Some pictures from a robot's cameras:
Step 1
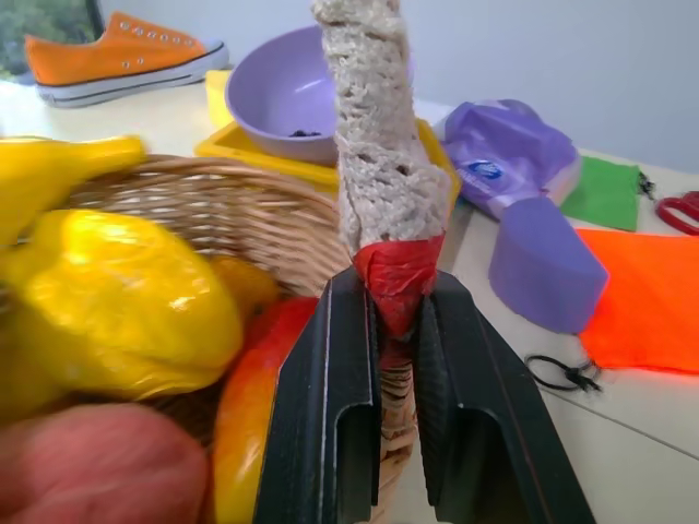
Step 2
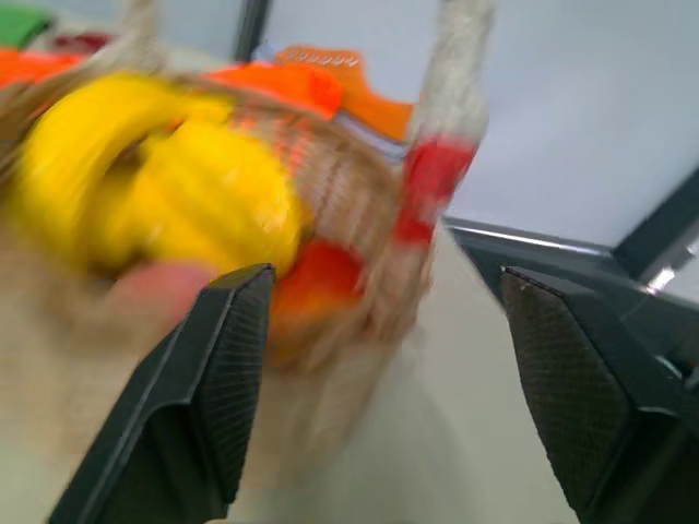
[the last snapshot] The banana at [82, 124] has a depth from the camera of 0.177 metres.
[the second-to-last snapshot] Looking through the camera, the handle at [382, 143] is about 0.077 metres away.
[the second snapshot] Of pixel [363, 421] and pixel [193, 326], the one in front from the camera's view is pixel [193, 326].
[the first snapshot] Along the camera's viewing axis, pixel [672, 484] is 0.211 metres out.
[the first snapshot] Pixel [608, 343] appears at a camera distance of 0.278 metres.
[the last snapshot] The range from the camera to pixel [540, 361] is 0.084 metres.
